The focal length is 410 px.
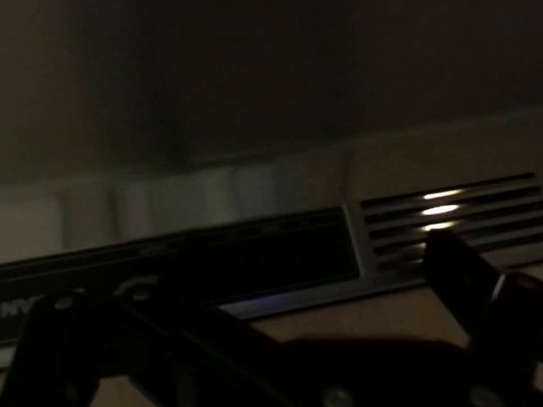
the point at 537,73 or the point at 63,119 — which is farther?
the point at 537,73

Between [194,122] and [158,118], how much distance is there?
0.014 metres

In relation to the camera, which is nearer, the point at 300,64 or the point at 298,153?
the point at 300,64

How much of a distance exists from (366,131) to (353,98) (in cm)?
2.2

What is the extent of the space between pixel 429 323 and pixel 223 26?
13.4 centimetres

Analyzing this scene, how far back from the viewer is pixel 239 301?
6.25 inches

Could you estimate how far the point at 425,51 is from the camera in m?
0.155

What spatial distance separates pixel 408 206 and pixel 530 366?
0.101 meters

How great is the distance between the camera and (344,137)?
182mm

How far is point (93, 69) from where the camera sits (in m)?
0.126

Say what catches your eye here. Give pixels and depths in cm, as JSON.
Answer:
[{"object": "control panel", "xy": [280, 256], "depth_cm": 16.6}]

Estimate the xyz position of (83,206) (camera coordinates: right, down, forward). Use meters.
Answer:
(-0.075, 0.001, 0.161)

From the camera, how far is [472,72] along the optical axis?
17.0 cm

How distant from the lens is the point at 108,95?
5.32 inches

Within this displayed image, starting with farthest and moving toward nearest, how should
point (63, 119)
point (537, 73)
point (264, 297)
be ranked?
point (537, 73), point (264, 297), point (63, 119)

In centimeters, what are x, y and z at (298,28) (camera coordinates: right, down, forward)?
(0.8, -5.6, 13.3)

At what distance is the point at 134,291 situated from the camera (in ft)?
0.375

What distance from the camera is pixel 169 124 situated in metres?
0.152
